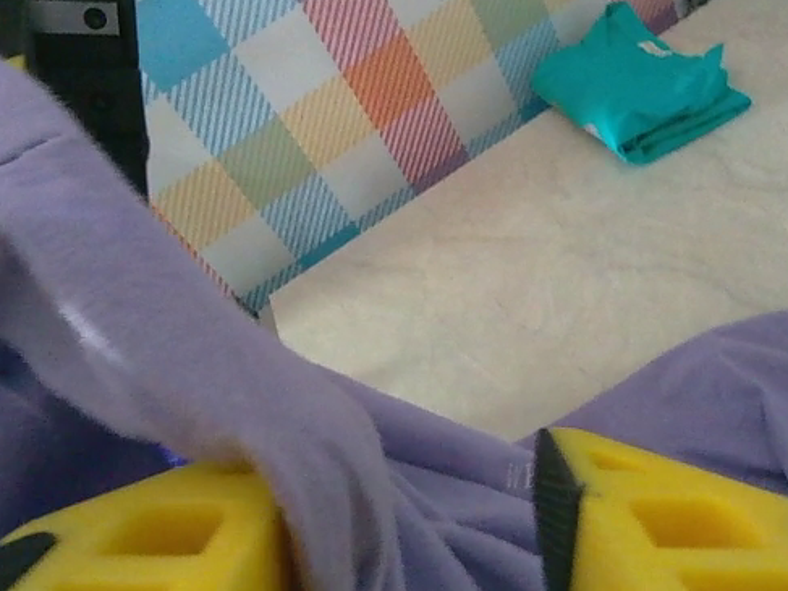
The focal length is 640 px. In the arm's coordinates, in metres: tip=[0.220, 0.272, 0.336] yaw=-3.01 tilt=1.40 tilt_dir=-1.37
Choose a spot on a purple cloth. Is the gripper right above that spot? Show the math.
Purple cloth: at (314, 433)
Spot straight below the gripper: below the image
Error right in the image ≈ -0.005 m
Error up in the image ≈ -0.007 m, after correcting for the viewing angle (in raw pixels, the point is above the landing spot)
Image right, in the arm's axes = (cos(yaw), sin(yaw)) = (cos(-3.01), sin(-3.01)) = (-0.991, -0.131)
Image up, in the arm's axes = (-sin(yaw), cos(yaw)) = (0.131, -0.991)
Move = error right · image right + error up · image up = -0.005 · (-0.991, -0.131) + (-0.007) · (0.131, -0.991) = (0.004, 0.008) m
Goal = tip + move = (0.220, 0.272) + (0.004, 0.008) = (0.224, 0.280) m
Length of the move = √(0.004² + 0.008²) = 0.009 m
Lined up (within 0.02 m)? 0.009 < 0.02, so yes
